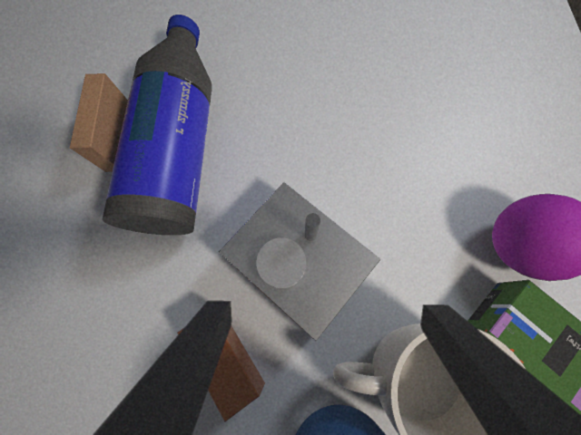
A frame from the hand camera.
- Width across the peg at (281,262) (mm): 36
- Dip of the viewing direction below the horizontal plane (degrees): 74
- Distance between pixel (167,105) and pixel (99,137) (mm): 74
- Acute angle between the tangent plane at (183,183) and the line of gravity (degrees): 29
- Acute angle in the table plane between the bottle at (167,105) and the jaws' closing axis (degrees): 89
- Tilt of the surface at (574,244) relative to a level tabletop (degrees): 23
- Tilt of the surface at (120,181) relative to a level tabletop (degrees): 20
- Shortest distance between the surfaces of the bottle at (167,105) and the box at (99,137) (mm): 20
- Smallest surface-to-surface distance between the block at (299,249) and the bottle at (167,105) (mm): 32
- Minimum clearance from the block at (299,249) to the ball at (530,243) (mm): 95
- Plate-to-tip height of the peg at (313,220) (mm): 43
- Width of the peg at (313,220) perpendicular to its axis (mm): 10
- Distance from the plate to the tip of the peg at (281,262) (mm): 12
